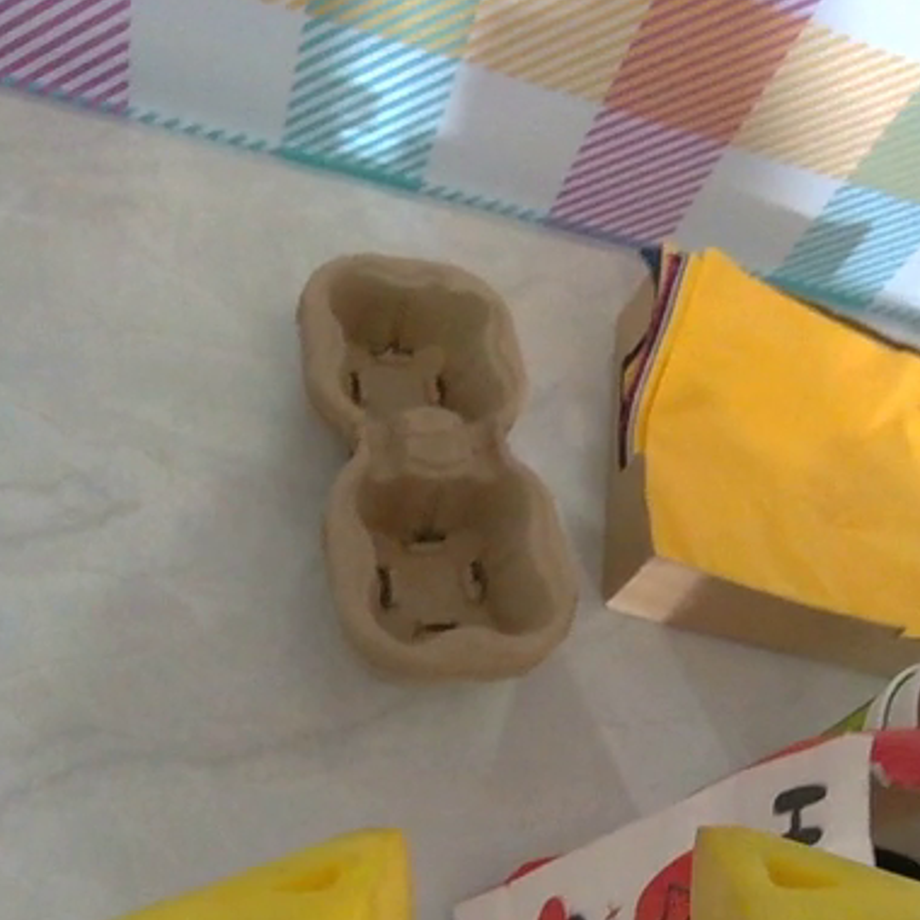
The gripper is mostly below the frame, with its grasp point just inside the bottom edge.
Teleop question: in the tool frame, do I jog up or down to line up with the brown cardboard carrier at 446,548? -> Down.
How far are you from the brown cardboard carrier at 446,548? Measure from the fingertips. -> 14.4 in.
